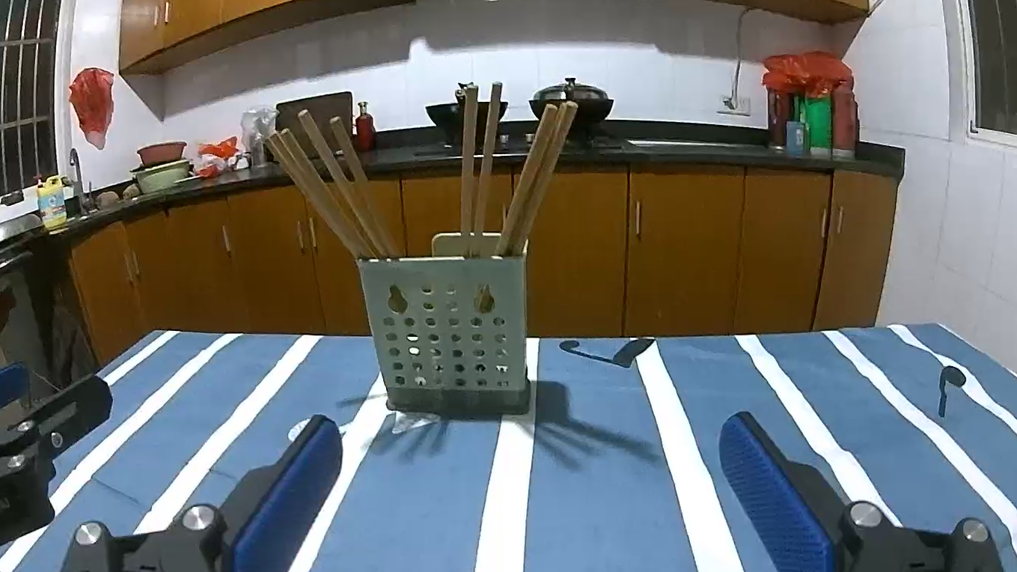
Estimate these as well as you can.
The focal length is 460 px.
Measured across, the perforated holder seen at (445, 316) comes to 13cm.
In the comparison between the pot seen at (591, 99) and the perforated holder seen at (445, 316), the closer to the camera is the perforated holder.
